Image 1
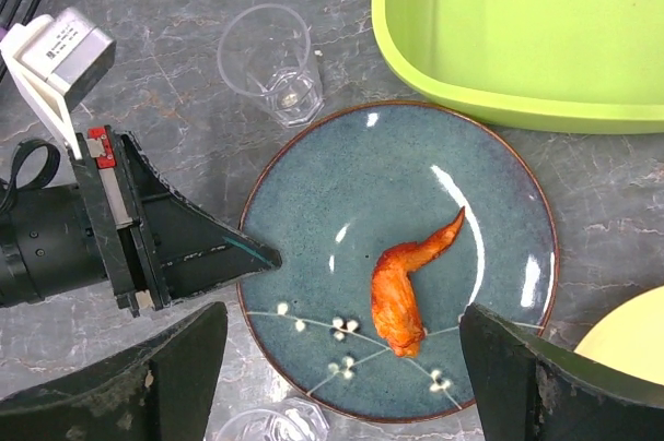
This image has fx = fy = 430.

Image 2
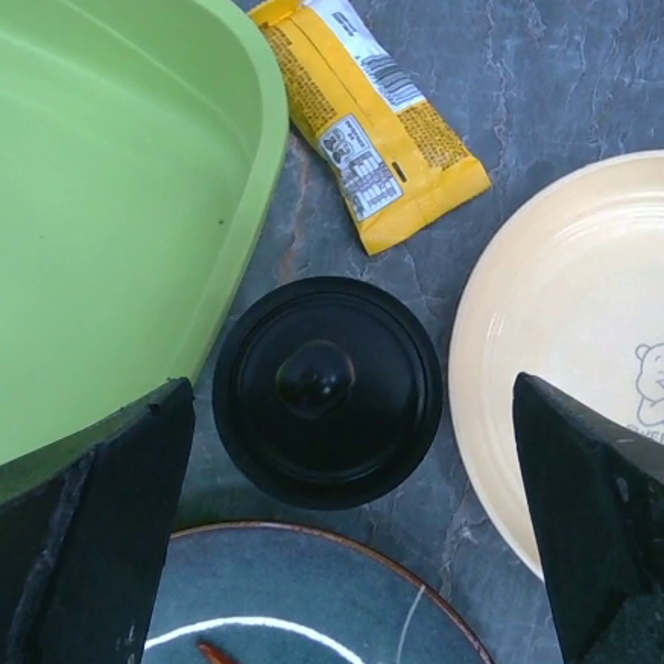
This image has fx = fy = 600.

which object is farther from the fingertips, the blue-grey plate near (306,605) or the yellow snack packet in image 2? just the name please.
yellow snack packet

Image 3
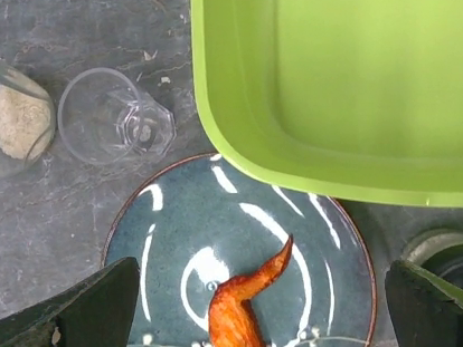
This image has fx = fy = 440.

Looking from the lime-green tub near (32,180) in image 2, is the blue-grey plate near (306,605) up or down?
down

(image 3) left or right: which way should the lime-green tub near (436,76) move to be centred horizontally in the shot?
left

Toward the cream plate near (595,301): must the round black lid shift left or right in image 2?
right

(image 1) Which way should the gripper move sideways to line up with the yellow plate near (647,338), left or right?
right

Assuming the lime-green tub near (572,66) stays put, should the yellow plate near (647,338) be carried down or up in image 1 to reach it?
up

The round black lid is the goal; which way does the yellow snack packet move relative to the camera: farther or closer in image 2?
closer

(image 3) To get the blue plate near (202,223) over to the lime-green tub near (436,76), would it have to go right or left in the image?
right

